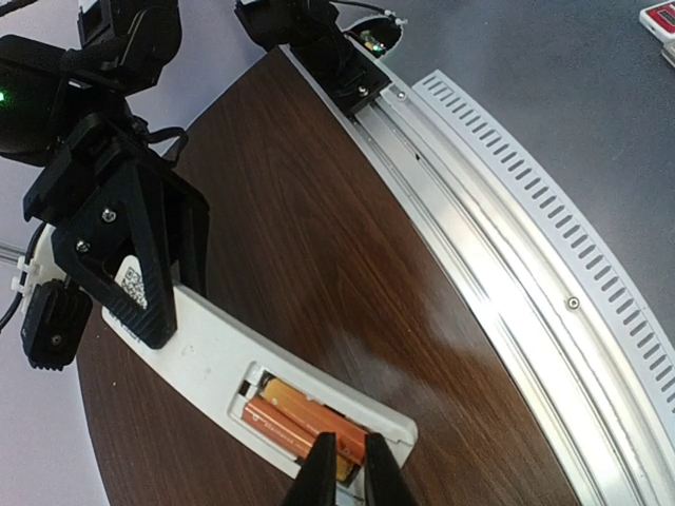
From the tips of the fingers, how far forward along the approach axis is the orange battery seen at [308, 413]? 1.5 cm.
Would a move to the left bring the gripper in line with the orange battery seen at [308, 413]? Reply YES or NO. YES.
